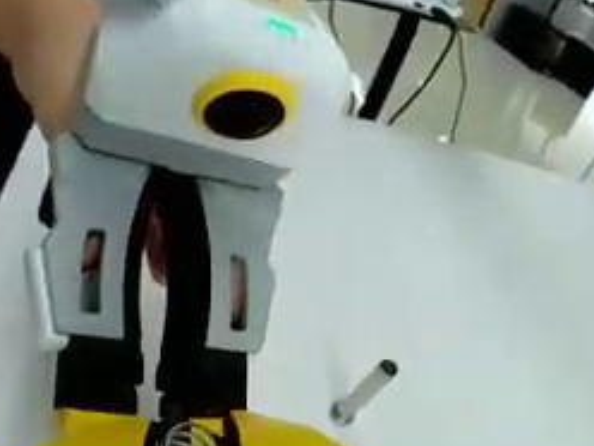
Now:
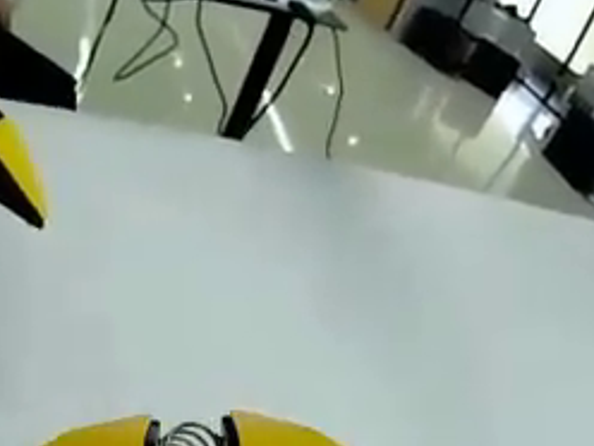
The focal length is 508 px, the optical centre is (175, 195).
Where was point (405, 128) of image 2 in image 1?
[499, 124]
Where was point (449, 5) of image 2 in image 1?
[538, 3]
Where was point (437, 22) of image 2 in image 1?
[527, 20]
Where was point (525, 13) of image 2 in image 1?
out of view
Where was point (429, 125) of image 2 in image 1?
[521, 123]
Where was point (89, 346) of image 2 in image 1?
[306, 281]
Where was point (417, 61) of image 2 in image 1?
[509, 57]
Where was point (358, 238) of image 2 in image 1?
[487, 210]
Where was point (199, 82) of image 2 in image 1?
hidden
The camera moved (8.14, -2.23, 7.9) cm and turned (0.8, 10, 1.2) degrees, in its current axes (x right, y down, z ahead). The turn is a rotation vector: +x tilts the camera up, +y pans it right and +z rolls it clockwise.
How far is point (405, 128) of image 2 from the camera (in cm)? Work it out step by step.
Same point in image 1: (499, 124)
Lens distortion: too large to triangulate
Estimated depth: about 283.2 cm
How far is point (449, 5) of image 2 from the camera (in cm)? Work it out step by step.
Same point in image 1: (538, 3)
Lens distortion: too large to triangulate
Estimated depth: about 408.6 cm
